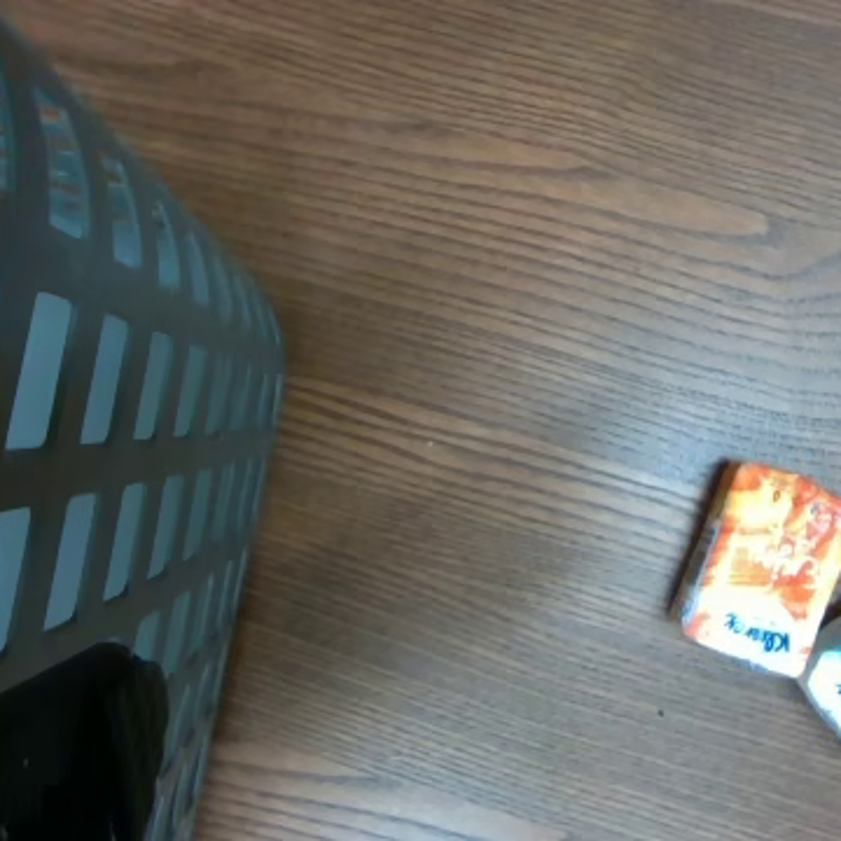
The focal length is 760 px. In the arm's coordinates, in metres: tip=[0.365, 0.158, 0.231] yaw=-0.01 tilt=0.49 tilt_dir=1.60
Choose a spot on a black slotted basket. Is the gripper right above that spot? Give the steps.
Black slotted basket: pixel (17, 456)
Where the gripper would land: (518, 518)
Error right in the image ≈ -0.080 m
Error up in the image ≈ 0.028 m
Image right, in the arm's axes = (cos(yaw), sin(yaw)) = (cos(-0.01), sin(-0.01)) = (1.000, -0.010)
Image up, in the arm's axes = (-sin(yaw), cos(yaw)) = (0.010, 1.000)
Move = error right · image right + error up · image up = -0.080 · (1.000, -0.010) + 0.028 · (0.010, 1.000) = (-0.080, 0.029) m
Goal = tip + move = (0.365, 0.158) + (-0.080, 0.029) = (0.285, 0.187) m
Length of the move = √((-0.080)² + 0.029²) = 0.085 m
Lined up (within 0.02 m)? 0.085 ≥ 0.02, so no
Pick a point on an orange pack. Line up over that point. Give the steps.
Orange pack: pixel (779, 526)
Where the gripper would land: (518, 518)
Error right in the image ≈ 0.105 m
Error up in the image ≈ 0.001 m
Image right, in the arm's axes = (cos(yaw), sin(yaw)) = (cos(-0.01), sin(-0.01)) = (1.000, -0.010)
Image up, in the arm's axes = (-sin(yaw), cos(yaw)) = (0.010, 1.000)
Move = error right · image right + error up · image up = 0.105 · (1.000, -0.010) + 0.001 · (0.010, 1.000) = (0.105, 0.000) m
Goal = tip + move = (0.365, 0.158) + (0.105, 0.000) = (0.470, 0.158) m
Length of the move = √(0.105² + 0.000²) = 0.105 m
Lined up before the move (within 0.02 m)? 0.105 ≥ 0.02, so no
